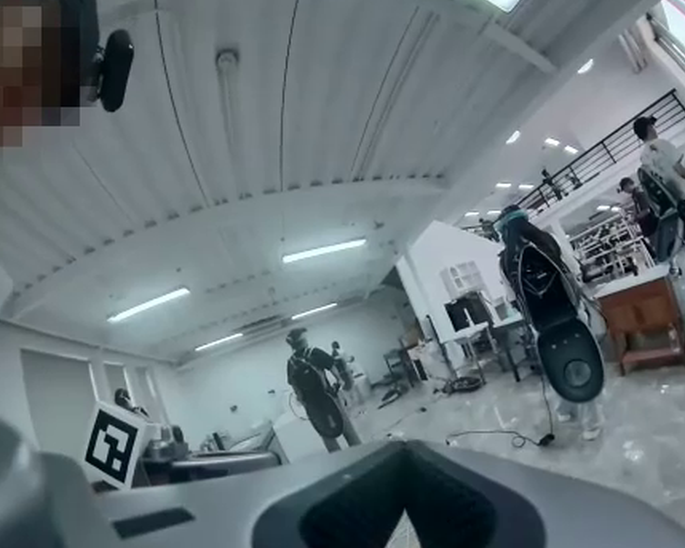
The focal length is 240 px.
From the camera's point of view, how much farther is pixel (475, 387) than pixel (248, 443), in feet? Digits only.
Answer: 3.2
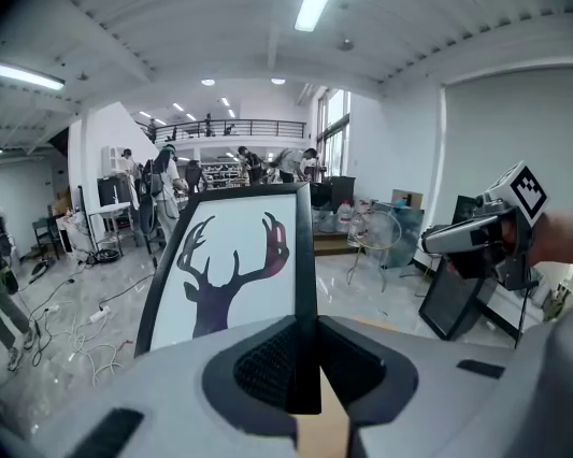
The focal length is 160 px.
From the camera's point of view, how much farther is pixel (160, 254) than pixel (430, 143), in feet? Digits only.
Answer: 2.5
